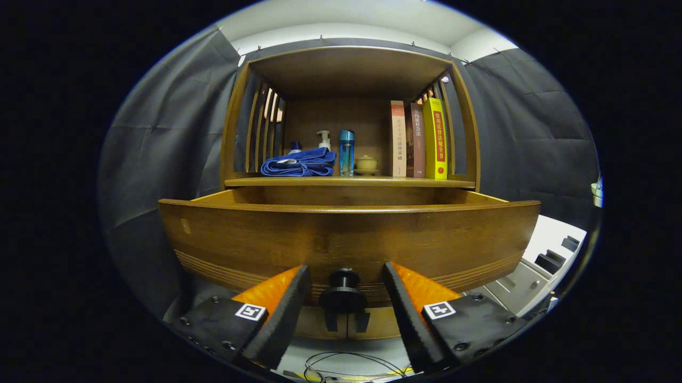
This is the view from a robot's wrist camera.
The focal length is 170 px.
Question: how far away is the tall blue bottle seen at (346, 152) from the camera in this shot
(in centimetres) Tell me briefly.
Answer: Looks like 61.3 centimetres.

Question: What is the Euclidean distance between point (445, 221) and the drawer seen at (349, 239) (centimetres)? Answer in a sentence.
Answer: I'd say 9.4 centimetres.

Question: Checking: how far is the worktop seen at (349, 182) from the white pump bottle seen at (324, 140) (centimetres)? Tell me briefly.
Answer: Straight line: 39.5 centimetres.

Question: Tell me the distance from the viewpoint to the white pump bottle seen at (324, 140). (in centimetres) Tell me briefly.
Answer: Estimated at 63.2 centimetres.

Question: Measure how far the tall blue bottle seen at (346, 152) and the dark round knob seen at (343, 292) are from each other. (in centimetres) Tell me briefly.
Answer: Estimated: 56.7 centimetres.

Question: From this vantage point, how far off is the worktop seen at (349, 182) (centimetres)? Tell me briefly.
Answer: Maybe 31.8 centimetres.

Question: Would you say the dark round knob seen at (343, 292) or the folded blue towel seen at (299, 162) is farther from the camera? Answer in a sentence.
Answer: I think the folded blue towel.

Question: Give me the range from the camera to the drawer seen at (349, 239). (in centimetres) Answer in a sentence.
Answer: The drawer seen at (349, 239) sits about 15.0 centimetres away.

